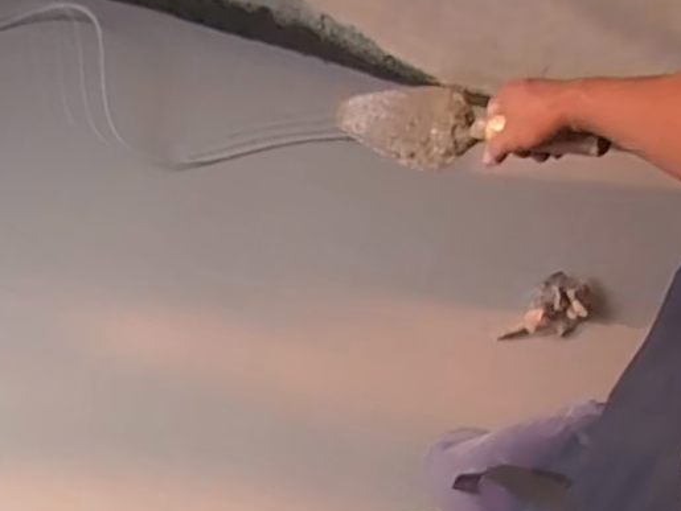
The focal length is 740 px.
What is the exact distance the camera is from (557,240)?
4.978 feet

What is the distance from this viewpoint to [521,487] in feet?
1.866

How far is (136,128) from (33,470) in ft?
2.333

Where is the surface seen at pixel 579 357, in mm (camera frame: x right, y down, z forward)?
(441, 193, 1416)

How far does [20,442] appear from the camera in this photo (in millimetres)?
1282

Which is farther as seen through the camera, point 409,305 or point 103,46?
point 103,46

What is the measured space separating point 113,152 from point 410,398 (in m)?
0.772

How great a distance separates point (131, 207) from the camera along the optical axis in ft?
4.914

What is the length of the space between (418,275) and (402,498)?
0.470 meters

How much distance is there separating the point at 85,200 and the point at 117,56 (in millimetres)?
334

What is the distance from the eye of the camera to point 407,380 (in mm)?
1399

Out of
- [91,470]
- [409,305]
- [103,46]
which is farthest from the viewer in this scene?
[103,46]

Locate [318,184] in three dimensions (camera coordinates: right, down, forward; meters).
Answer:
(-0.052, -0.146, 1.577)

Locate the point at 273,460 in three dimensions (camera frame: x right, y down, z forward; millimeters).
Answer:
(-125, 376, 1325)

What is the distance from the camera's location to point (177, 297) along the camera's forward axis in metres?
1.459

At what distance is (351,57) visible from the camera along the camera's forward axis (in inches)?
63.73

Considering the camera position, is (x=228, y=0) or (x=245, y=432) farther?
(x=228, y=0)

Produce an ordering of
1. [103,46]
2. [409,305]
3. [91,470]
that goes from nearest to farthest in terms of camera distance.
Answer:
[91,470]
[409,305]
[103,46]

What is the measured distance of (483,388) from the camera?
4.580ft

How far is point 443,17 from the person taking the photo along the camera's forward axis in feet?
4.462

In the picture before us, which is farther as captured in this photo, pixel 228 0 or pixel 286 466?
pixel 228 0

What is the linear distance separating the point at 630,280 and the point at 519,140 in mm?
901

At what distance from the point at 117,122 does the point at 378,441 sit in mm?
829
